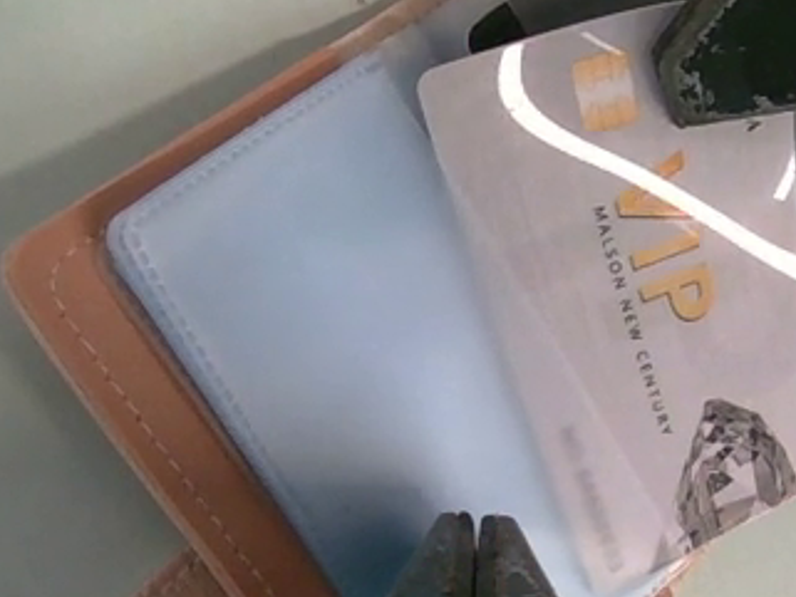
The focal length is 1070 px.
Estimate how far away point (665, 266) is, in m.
0.165
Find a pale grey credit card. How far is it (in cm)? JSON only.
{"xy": [631, 211], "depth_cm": 16.2}
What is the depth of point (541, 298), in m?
0.159
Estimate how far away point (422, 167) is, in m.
0.151
